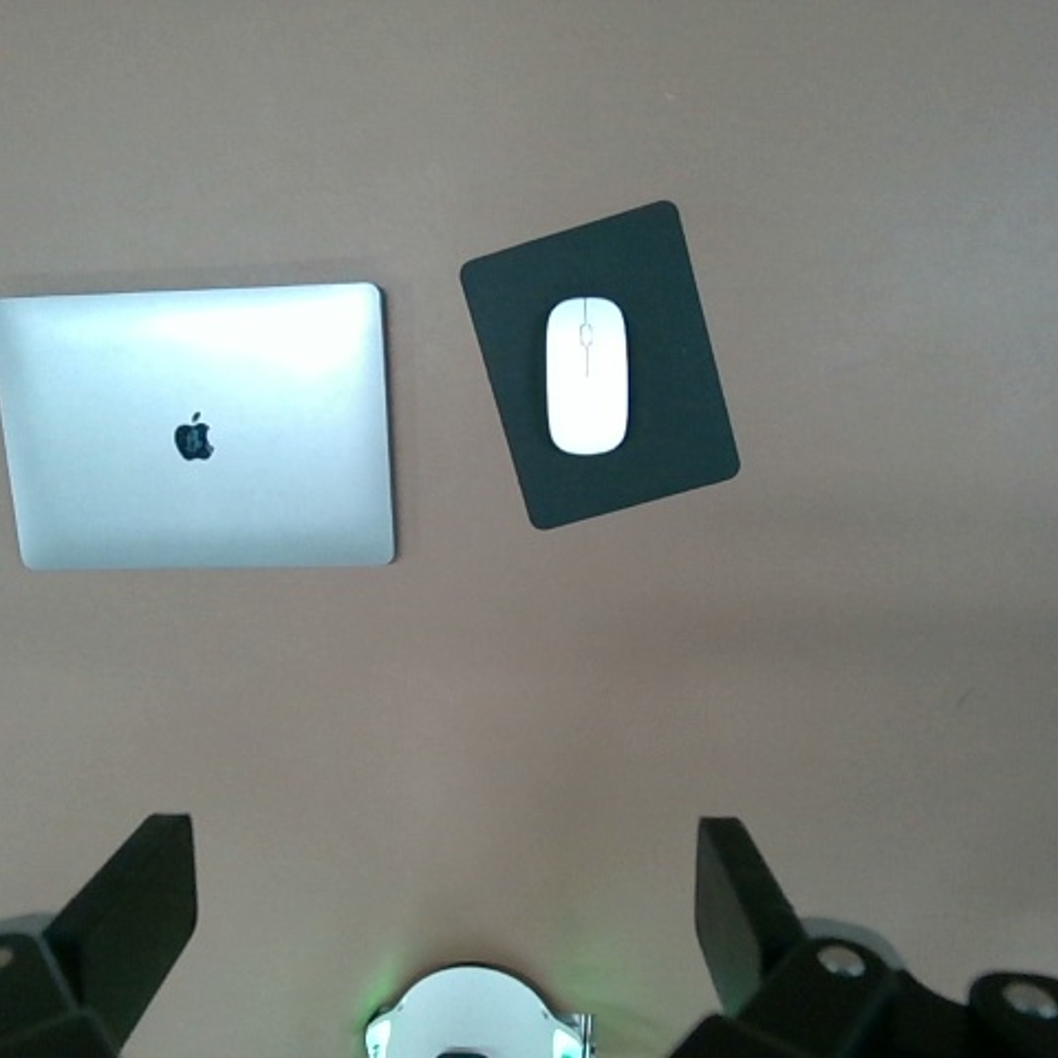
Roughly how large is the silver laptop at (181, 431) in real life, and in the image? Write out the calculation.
True size: about 30.3 cm
Opposite edges: (5, 438), (386, 423)
Size in pixels = sqrt((386 - 5)^2 + (438 - 423)^2) = 381 px
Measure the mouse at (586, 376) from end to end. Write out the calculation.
True size: about 11.4 cm
Opposite edges: (586, 296), (586, 455)
Size in pixels = 455 - 296 = 159 px
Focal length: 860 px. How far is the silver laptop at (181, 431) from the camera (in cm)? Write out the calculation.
Depth = focal length * true size / size in pixels = 860 * 30.3 / 381 = 68.4 cm
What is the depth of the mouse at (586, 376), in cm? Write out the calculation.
Depth = focal length * true size / size in pixels = 860 * 11.4 / 159 = 61.7 cm
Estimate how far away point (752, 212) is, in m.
0.609
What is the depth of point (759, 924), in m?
0.116
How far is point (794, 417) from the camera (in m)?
0.634
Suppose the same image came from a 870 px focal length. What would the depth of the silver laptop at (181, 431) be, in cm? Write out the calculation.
Depth = focal length * true size / size in pixels = 870 * 30.3 / 381 = 69.2 cm
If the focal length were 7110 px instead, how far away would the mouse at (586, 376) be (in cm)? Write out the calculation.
Depth = focal length * true size / size in pixels = 7110 * 11.4 / 159 = 509.8 cm
